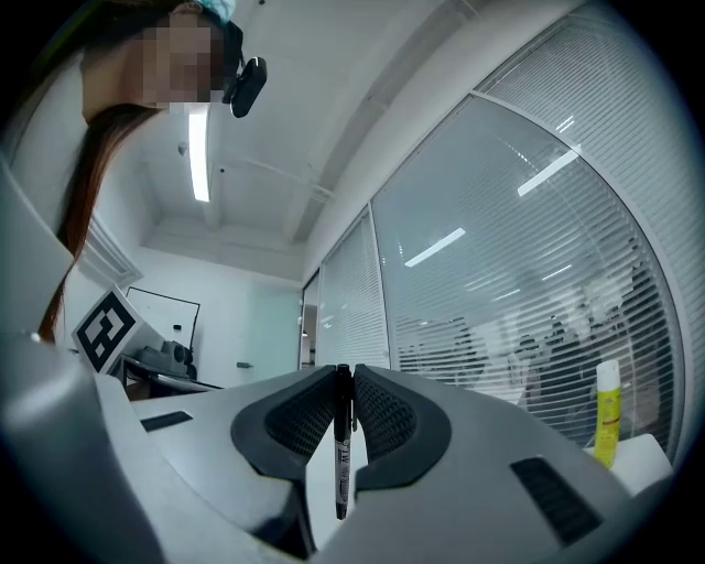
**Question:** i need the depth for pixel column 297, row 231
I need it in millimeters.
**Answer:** 3010 mm

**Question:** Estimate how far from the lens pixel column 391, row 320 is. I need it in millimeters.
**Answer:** 852 mm

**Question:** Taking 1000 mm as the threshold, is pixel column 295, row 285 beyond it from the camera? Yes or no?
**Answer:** yes

